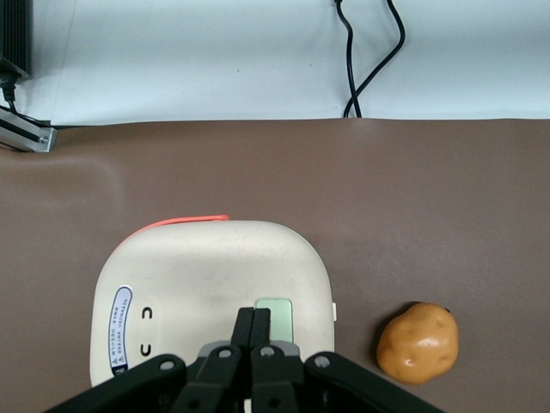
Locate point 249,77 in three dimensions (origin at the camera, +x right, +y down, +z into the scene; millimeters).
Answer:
(-44, -195, 495)

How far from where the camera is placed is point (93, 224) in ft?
1.535

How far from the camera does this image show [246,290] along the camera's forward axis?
230 millimetres

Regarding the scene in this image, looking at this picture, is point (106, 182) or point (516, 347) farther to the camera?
point (106, 182)

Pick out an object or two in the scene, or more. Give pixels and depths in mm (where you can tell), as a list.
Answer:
- rice cooker (206, 284): 235 mm
- brown potato (418, 342): 325 mm
- button (278, 317)

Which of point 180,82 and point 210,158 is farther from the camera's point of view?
point 180,82

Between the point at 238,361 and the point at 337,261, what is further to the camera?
the point at 337,261

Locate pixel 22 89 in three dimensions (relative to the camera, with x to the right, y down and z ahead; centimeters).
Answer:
(-42.8, -19.6, 54.8)

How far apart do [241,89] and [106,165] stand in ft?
0.751

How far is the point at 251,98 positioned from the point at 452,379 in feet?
1.445

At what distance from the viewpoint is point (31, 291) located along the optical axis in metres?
0.458

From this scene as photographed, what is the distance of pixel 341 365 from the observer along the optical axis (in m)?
0.101

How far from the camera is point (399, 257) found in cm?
40.2

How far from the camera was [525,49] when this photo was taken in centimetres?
44.3

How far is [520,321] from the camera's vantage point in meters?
0.369

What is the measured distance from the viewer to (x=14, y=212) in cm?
48.7

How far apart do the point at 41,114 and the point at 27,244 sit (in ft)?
0.704

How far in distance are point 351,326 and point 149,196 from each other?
1.048 ft
